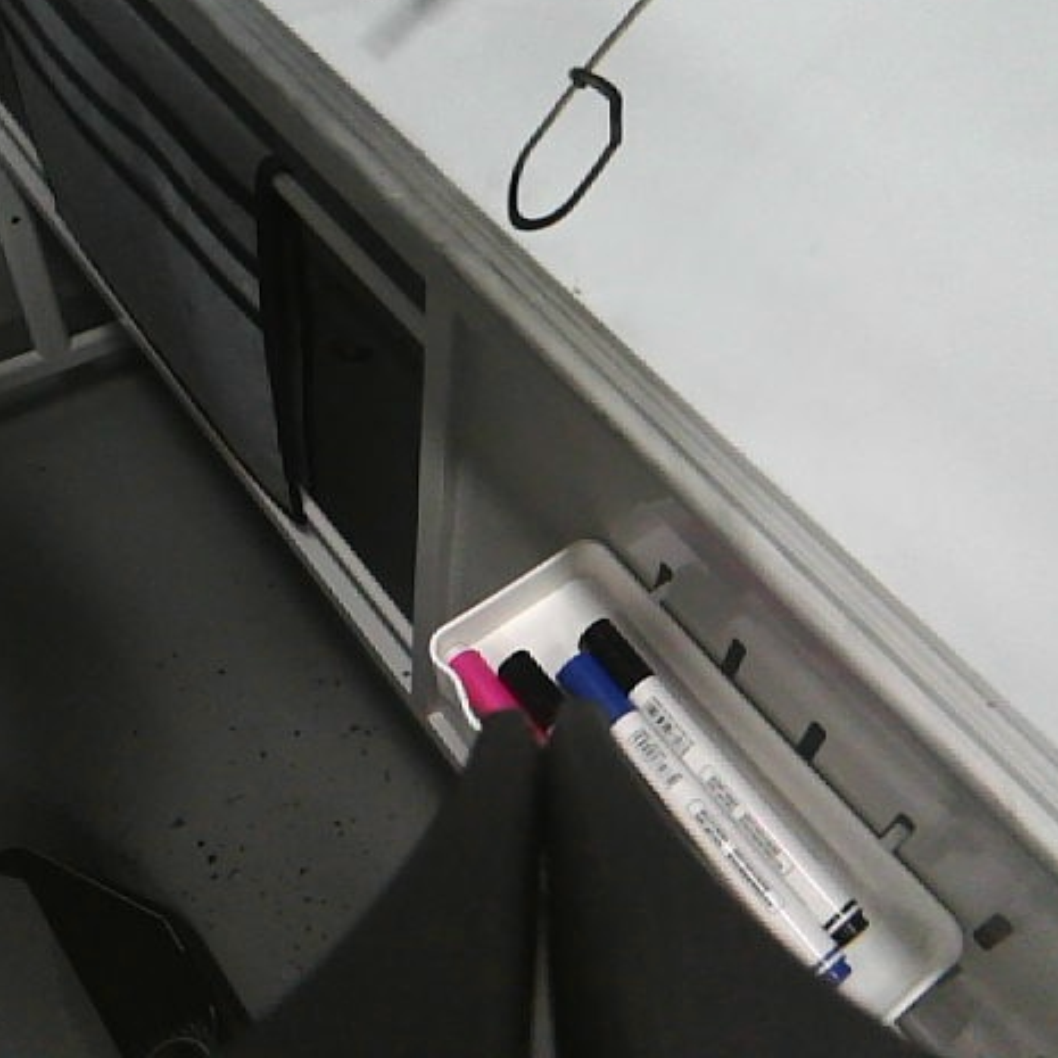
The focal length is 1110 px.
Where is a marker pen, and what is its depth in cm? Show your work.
Location: (772, 836)
Edge pixels: (591, 625), (857, 933)
Size in pixels = √((857 − 591)² + (933 − 625)²) = 407 px
Physical size ≈ 14.1 cm
Distance = focal length × physical size / size in pixels = 1110 × 14.1 / 407 = 38.5 cm
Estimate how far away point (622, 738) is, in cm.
40.9
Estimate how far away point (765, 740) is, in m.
0.410
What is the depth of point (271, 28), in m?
0.395
